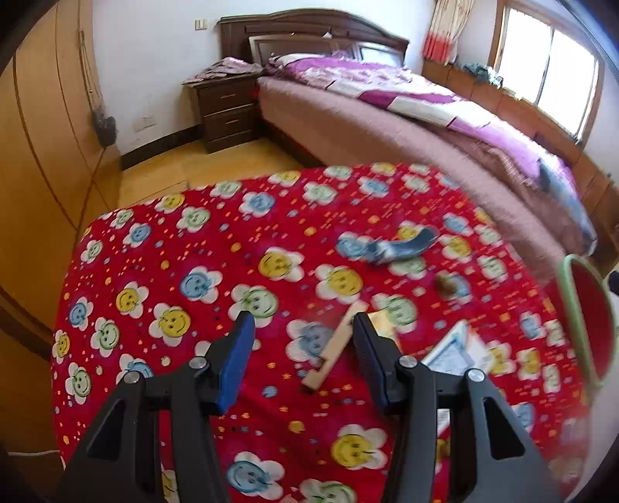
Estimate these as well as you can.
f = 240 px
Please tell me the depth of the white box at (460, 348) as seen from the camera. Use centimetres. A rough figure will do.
14cm
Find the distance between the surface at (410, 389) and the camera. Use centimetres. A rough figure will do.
6cm
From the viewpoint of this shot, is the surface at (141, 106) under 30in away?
no
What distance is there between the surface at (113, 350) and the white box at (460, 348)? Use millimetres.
277mm
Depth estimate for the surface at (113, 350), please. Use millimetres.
140mm
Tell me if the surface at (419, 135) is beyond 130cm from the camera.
no
